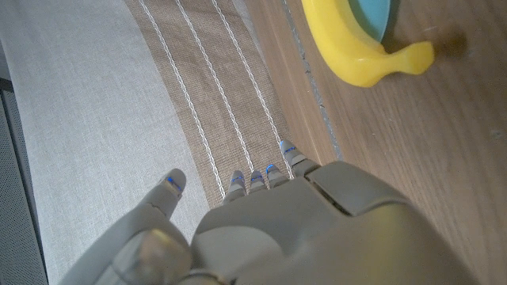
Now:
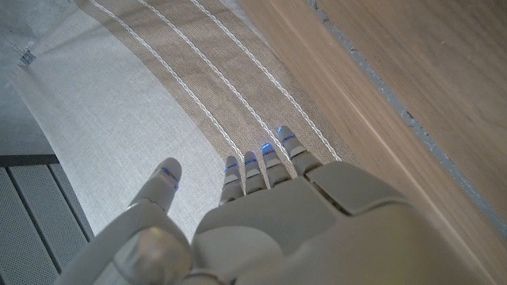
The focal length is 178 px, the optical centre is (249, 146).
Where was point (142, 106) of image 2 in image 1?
[126, 72]
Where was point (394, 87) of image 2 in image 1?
[342, 149]
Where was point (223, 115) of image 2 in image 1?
[205, 112]
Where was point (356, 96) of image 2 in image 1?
[318, 142]
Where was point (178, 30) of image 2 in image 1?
[186, 14]
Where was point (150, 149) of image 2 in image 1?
[123, 118]
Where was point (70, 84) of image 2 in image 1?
[54, 19]
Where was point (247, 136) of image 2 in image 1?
[221, 139]
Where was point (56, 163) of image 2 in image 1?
[13, 92]
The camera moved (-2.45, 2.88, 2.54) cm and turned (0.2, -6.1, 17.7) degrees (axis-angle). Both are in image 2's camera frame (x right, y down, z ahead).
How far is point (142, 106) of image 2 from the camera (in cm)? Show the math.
Match in image 1: (126, 72)
Lens distortion: small, but non-square pixels can throw off triangulation
Depth ≈ 61.0 cm
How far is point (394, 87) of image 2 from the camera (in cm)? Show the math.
Match in image 1: (342, 149)
Lens distortion: small
Without the rotation = (342, 149) rotated by (-0.2, 6.1, -17.7) degrees = (364, 117)
Disparity in x = 364 − 394 = -30 px
Pixels from centre = 364 − 249 = 115 px
Depth = (focal length × move right − pixels from centre × move ahead) ÷ disparity = (178 × (-2.45) − 115 × 2.54) ÷ (-30) = (-436.1 − 292.1) ÷ (-30) = -728.2 ÷ (-30) = 24.3 cm
